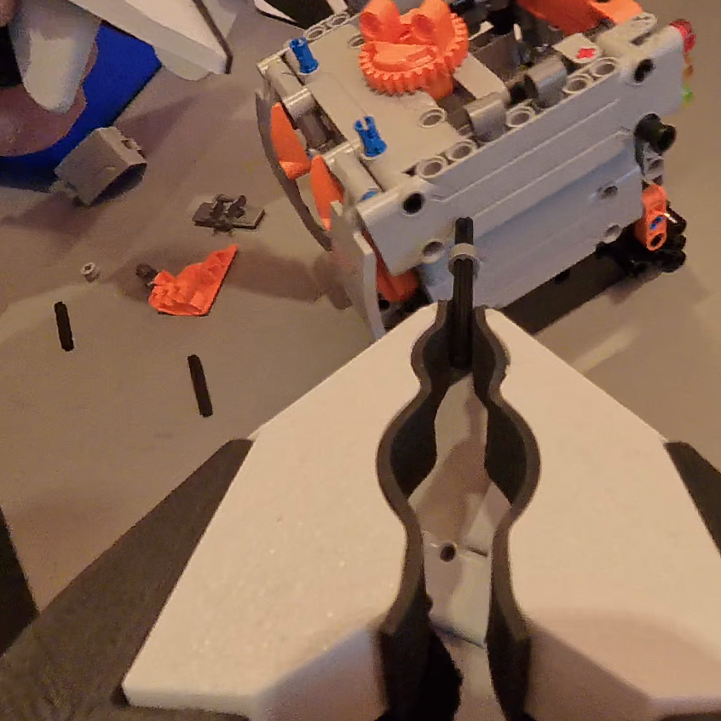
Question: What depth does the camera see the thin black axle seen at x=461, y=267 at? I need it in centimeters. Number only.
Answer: 14.7

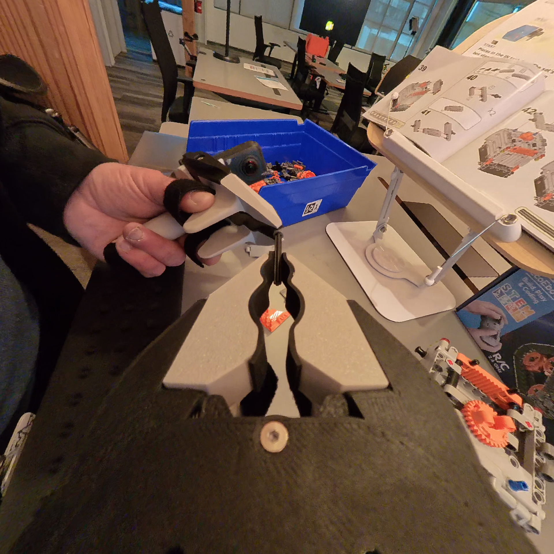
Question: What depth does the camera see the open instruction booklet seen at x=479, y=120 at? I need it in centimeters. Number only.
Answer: 26.9

